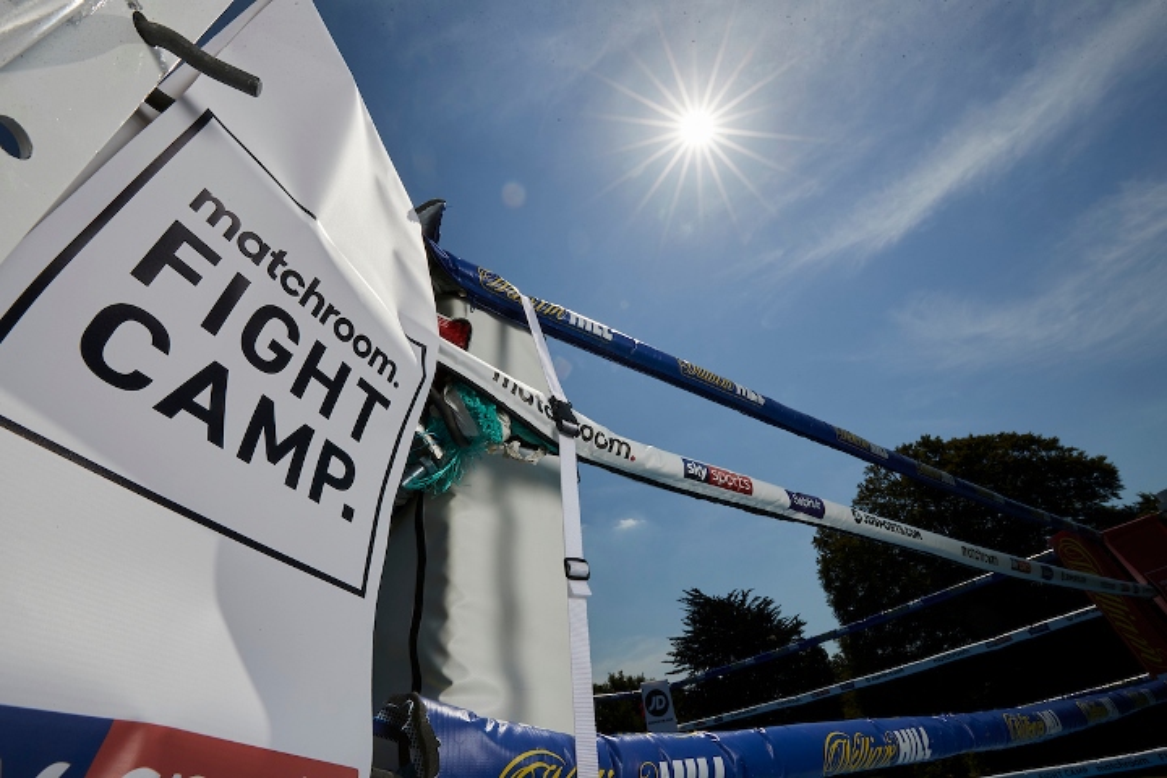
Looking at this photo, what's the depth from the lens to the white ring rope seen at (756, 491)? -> Approximately 313.6cm
